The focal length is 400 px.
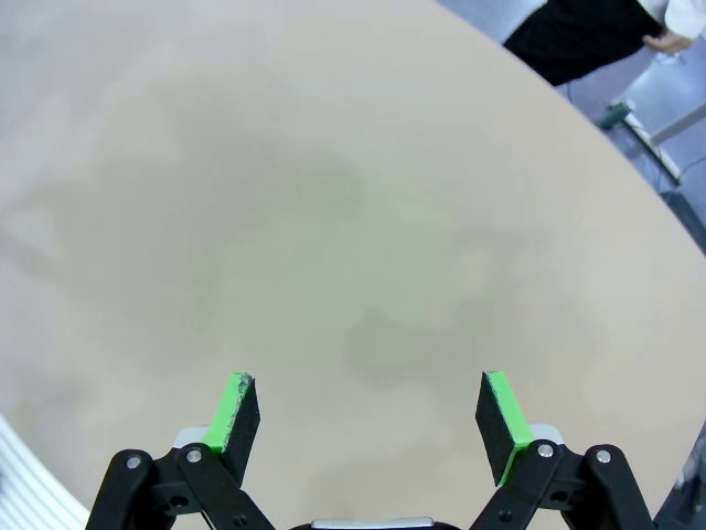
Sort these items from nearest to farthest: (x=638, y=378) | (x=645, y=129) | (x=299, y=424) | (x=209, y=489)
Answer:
(x=209, y=489), (x=299, y=424), (x=638, y=378), (x=645, y=129)

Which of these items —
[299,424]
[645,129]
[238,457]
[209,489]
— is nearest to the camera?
[209,489]

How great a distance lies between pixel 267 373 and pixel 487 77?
1.037 feet

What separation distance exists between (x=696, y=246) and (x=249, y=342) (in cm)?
46.9

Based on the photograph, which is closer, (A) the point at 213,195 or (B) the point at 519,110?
(A) the point at 213,195

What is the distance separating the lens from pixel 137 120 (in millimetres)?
290

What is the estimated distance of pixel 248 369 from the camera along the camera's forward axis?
10.92 inches

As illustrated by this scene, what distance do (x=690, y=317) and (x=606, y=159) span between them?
19.5 cm

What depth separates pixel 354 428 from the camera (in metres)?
0.279

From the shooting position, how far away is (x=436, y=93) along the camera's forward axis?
0.316 m

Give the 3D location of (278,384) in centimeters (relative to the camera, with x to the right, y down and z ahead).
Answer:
(-5.7, 8.3, 27.8)

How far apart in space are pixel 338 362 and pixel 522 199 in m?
0.200

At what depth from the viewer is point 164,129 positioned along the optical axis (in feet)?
0.957

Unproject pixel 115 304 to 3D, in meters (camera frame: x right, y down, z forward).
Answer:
(-0.190, 0.027, 0.273)

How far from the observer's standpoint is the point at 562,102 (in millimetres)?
330

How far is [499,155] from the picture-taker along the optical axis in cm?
31.5

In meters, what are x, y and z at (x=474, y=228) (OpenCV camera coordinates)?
(0.094, -0.033, 0.304)

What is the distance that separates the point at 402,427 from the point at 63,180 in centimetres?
35.4

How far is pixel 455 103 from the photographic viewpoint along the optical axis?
0.317 meters

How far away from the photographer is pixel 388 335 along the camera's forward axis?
289 millimetres

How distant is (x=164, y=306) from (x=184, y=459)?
21.5 cm

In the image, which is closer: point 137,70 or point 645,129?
point 137,70
